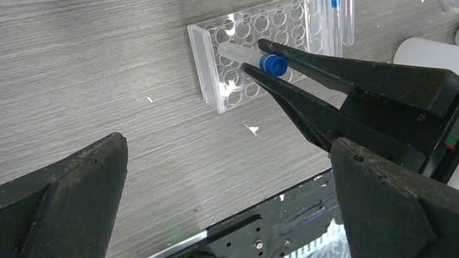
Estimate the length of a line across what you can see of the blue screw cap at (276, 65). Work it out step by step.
Physical span ≈ 1.8 cm
Opposite edges: (261, 57), (286, 70)
Span in the image = √((286 − 261)² + (70 − 57)²) = 28 px
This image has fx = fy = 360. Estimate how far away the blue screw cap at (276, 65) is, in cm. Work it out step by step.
Depth = focal length × physical span ÷ span in the image = 360 × 1.8 ÷ 28 = 23.1 cm
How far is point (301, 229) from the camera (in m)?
0.474
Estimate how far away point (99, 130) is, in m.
0.302
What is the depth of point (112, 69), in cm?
29.0
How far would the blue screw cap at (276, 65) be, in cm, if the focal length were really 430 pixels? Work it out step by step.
Depth = focal length × physical span ÷ span in the image = 430 × 1.8 ÷ 28 = 27.6 cm
